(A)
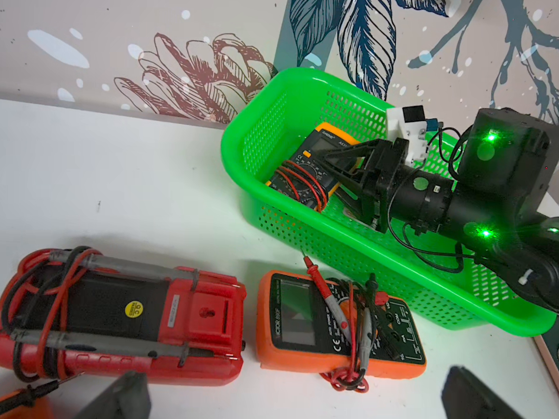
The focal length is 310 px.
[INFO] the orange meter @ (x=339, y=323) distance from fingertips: 19.6 cm
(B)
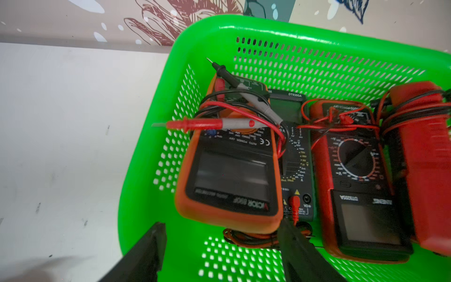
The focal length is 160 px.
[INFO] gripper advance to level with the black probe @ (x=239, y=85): 11.1 cm
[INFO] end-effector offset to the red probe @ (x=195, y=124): 2.3 cm left, 3.8 cm up, 5.8 cm forward
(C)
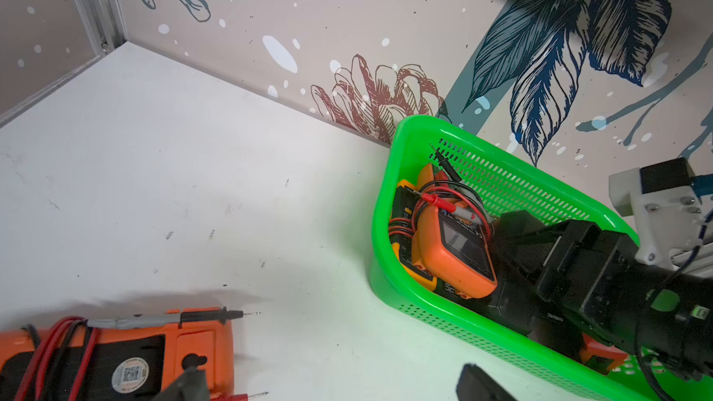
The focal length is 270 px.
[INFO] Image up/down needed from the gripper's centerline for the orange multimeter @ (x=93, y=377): Down
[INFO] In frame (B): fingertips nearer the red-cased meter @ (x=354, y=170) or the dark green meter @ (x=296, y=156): The dark green meter
